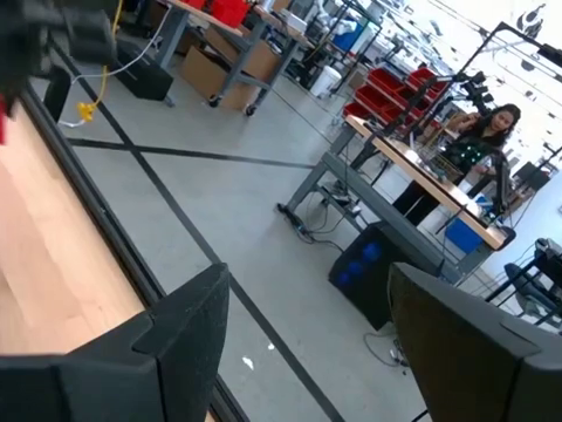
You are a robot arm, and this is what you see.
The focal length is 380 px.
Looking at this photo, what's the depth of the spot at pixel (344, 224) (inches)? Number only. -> 126.2
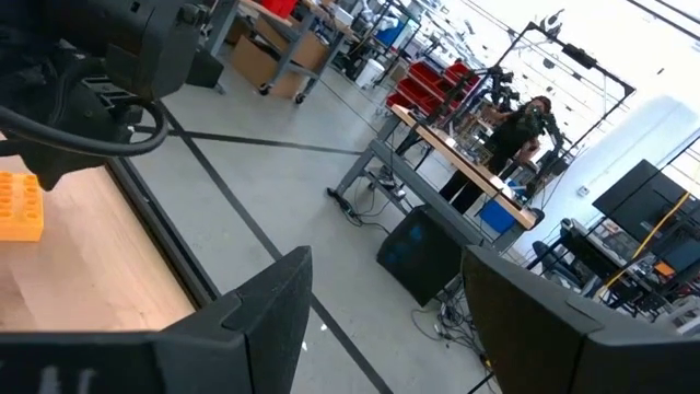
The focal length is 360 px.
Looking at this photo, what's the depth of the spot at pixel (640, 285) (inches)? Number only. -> 78.9
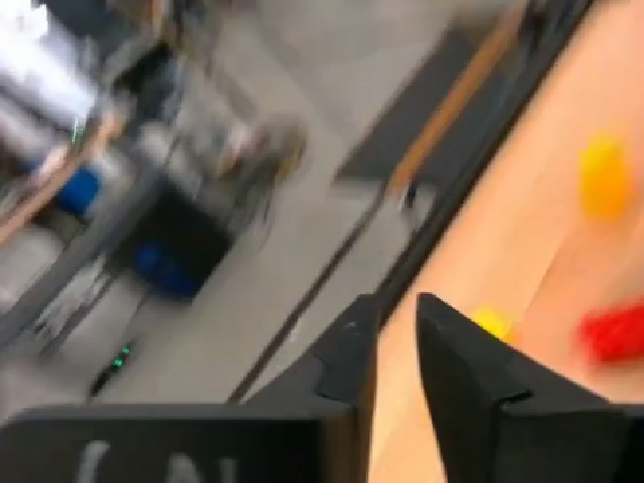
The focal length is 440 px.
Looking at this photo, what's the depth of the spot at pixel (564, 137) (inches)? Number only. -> 16.6
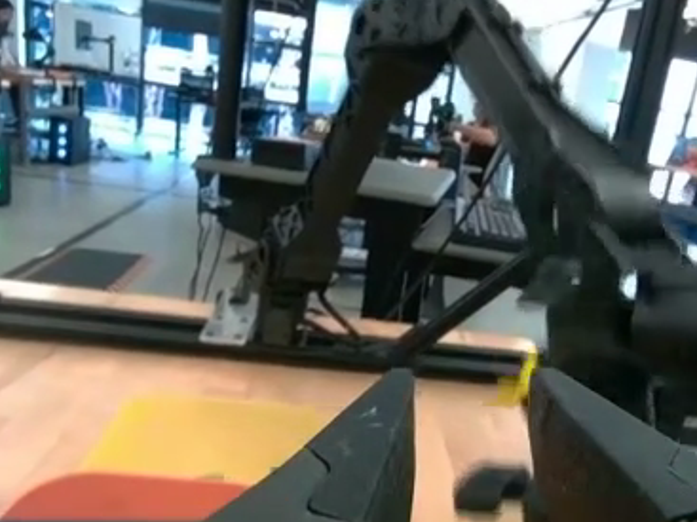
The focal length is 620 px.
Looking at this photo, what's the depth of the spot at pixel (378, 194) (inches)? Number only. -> 44.3
